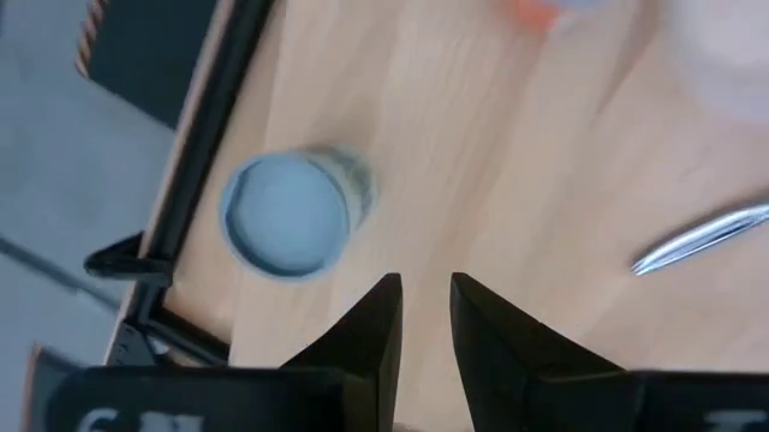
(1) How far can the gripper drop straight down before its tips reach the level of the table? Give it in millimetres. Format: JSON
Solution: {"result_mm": 148}
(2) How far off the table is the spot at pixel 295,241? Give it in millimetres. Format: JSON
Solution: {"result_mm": 76}
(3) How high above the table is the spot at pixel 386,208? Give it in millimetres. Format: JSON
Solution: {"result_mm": 0}
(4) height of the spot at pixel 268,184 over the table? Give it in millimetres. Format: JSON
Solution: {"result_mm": 77}
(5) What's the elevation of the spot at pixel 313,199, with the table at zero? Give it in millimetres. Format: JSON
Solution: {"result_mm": 78}
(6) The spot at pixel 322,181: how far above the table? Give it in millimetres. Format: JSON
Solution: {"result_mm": 79}
